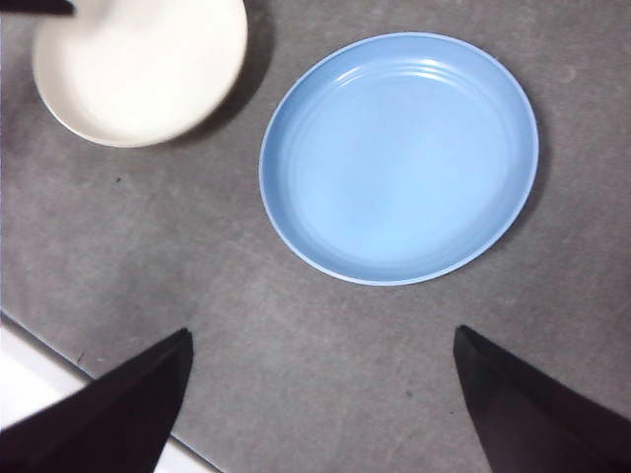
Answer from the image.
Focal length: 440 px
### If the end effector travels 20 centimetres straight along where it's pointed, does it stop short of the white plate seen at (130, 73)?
Yes.

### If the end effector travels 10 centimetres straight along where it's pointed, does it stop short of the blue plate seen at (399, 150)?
Yes.

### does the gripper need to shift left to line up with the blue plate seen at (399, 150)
No.

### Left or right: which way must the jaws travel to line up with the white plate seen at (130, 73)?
Left.

